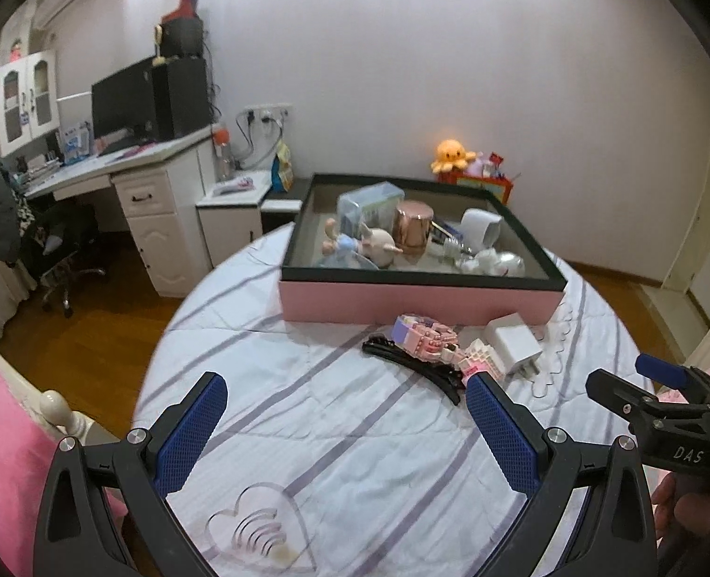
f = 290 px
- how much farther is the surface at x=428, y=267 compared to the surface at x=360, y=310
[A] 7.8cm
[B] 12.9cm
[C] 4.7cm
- A
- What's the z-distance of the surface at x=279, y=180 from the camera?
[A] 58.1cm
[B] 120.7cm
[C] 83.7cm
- B
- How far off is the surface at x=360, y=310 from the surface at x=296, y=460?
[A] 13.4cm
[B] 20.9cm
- A
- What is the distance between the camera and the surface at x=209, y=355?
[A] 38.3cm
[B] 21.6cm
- B
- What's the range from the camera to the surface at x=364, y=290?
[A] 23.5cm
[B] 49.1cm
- A
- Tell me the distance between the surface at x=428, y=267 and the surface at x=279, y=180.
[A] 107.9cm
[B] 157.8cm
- A
